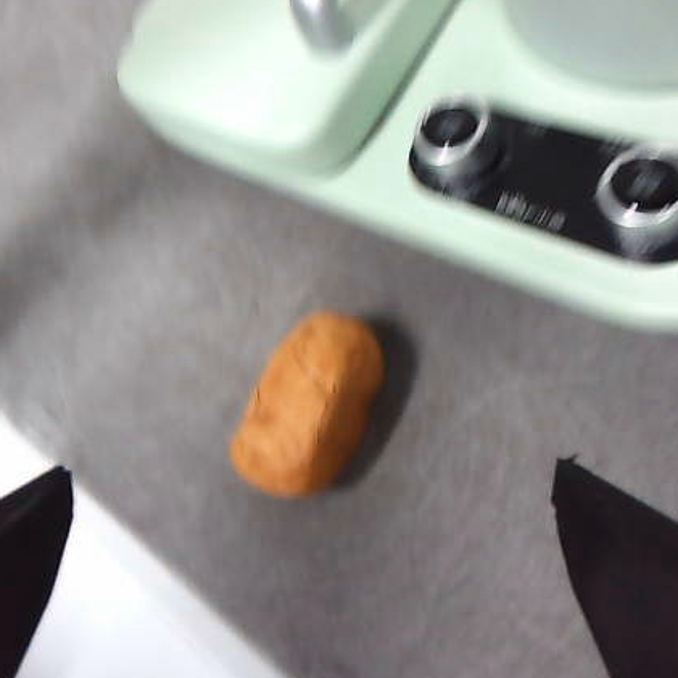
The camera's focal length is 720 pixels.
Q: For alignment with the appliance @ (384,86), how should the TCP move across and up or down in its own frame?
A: right 3.4 centimeters / up 4.8 centimeters
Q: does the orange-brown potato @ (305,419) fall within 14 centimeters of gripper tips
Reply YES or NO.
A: NO
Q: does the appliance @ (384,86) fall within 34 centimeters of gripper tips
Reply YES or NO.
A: YES
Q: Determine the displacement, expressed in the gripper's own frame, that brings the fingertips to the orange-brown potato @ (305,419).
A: left 0.4 centimeters / down 9.0 centimeters / forward 18.1 centimeters
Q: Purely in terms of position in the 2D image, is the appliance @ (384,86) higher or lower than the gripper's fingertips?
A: higher
